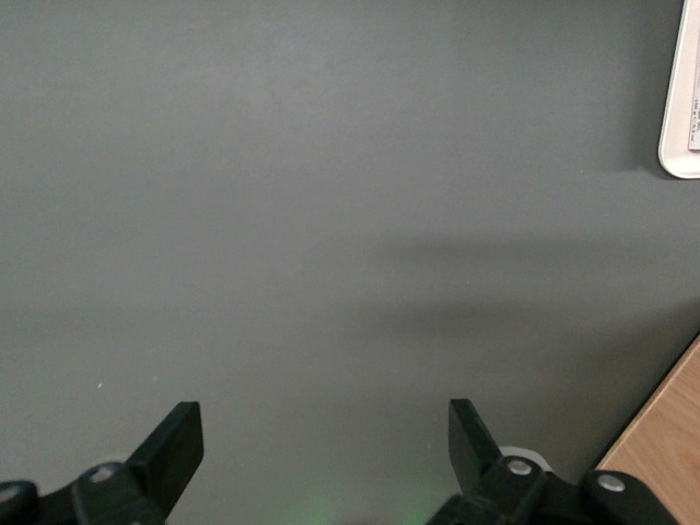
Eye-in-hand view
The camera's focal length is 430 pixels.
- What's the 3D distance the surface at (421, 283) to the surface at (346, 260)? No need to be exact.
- roughly 10 cm
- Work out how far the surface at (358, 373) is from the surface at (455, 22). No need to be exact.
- roughly 43 cm
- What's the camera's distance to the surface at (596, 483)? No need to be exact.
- roughly 9 cm
